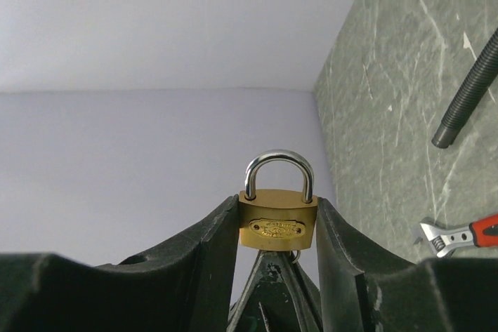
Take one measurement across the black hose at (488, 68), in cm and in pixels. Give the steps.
True span ≈ 2.7 cm
Opposite edges: (476, 60), (497, 74)
Apparent span = √((497 - 476)² + (74 - 60)²) = 25 px
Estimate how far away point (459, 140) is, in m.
0.392
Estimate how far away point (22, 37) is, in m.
0.625
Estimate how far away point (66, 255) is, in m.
0.652
